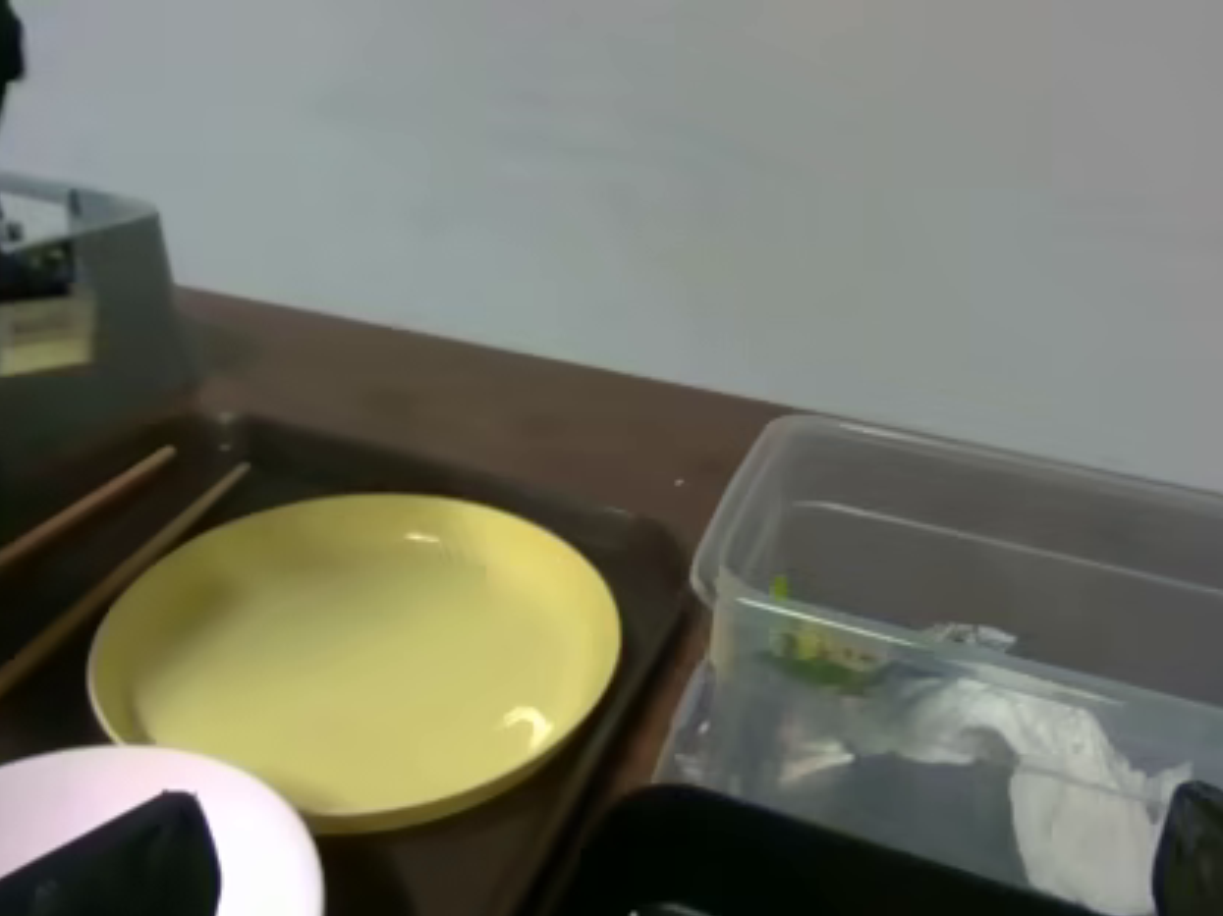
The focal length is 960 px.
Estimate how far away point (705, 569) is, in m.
0.265
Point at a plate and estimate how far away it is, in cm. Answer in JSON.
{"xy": [363, 646], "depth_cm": 36.8}
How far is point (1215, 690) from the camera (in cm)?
35.0
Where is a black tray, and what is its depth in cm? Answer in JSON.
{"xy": [797, 908], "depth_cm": 27.1}
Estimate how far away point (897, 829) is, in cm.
26.7
